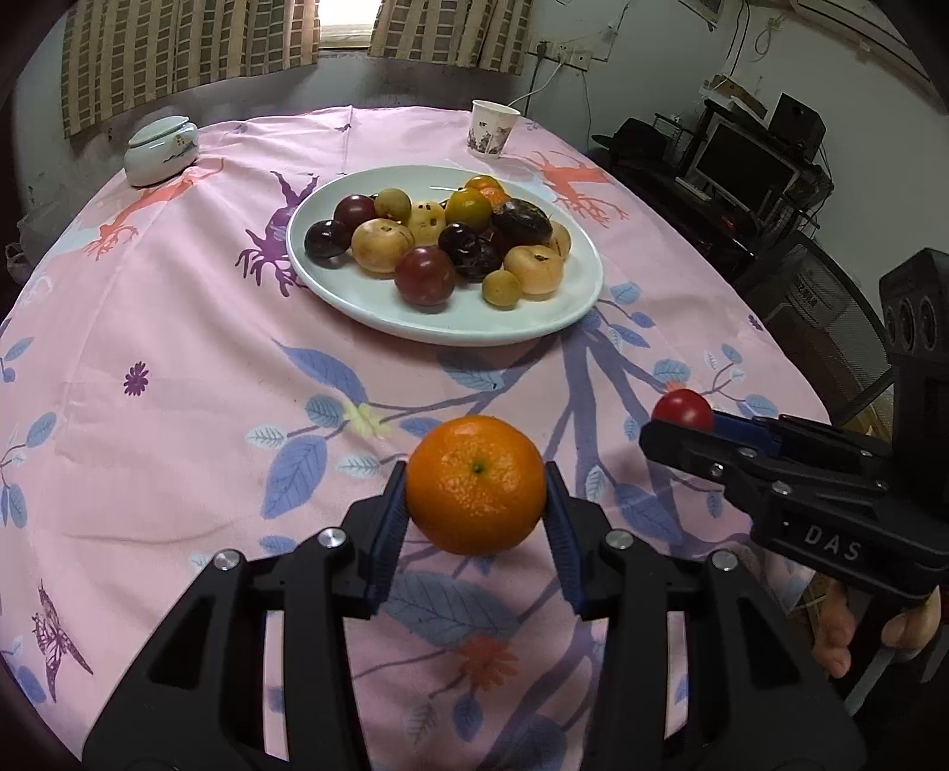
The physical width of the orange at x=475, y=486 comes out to 4.2 cm.
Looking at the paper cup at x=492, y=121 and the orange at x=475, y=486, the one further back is the paper cup.
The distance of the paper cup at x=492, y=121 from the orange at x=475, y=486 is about 50.8 cm.
